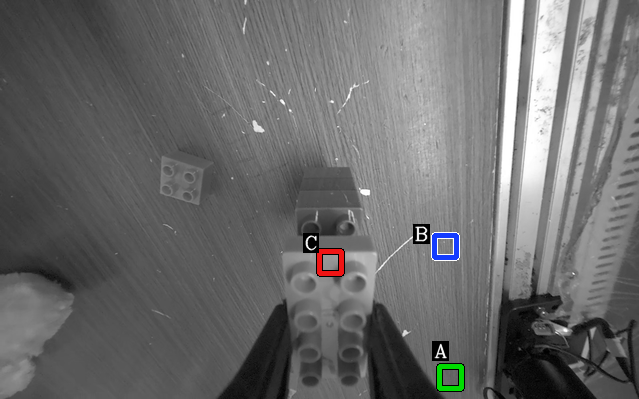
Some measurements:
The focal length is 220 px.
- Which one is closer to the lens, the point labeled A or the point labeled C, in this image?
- The point labeled C
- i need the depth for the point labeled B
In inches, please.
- About 8.8 inches
